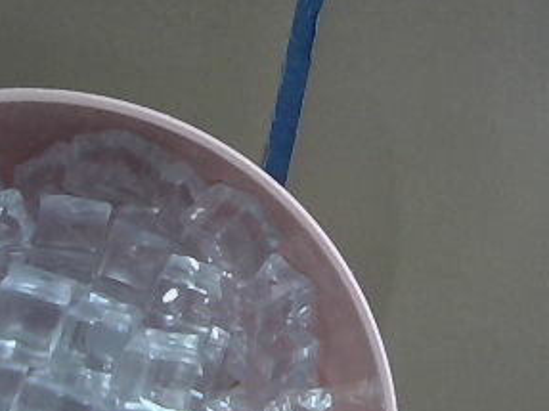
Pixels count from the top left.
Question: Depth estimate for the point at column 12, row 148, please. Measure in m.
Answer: Approx. 0.297 meters.

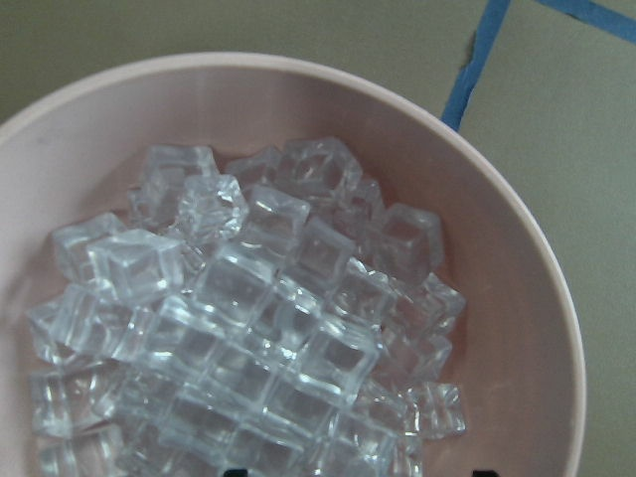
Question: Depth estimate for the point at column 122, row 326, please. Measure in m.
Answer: Approx. 0.163 meters.

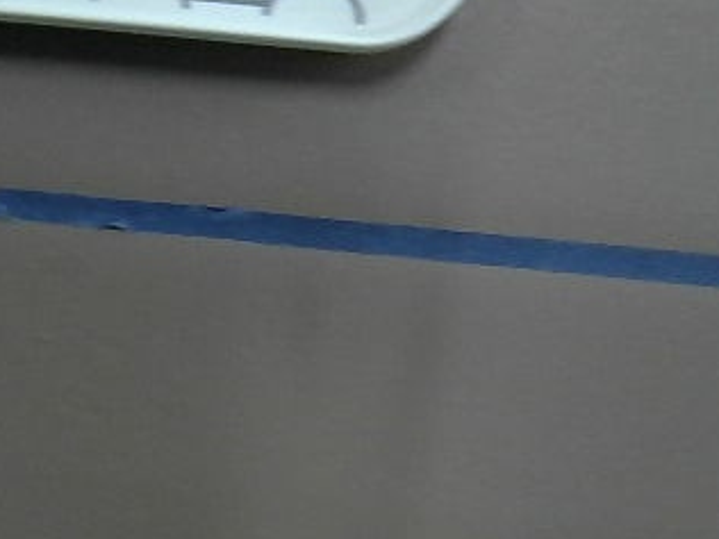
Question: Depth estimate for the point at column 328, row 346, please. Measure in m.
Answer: Approx. 0.326 meters.

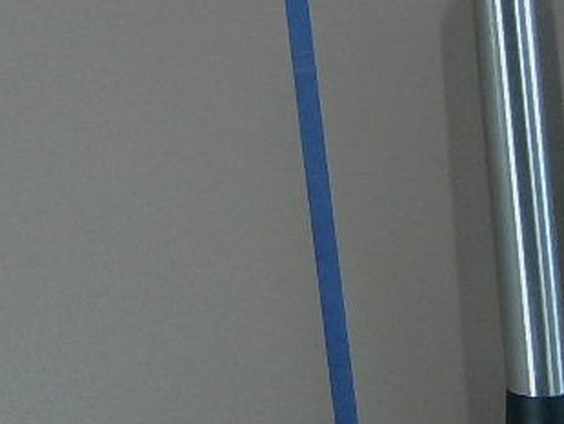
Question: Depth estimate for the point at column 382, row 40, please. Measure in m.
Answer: Approx. 0.354 meters.

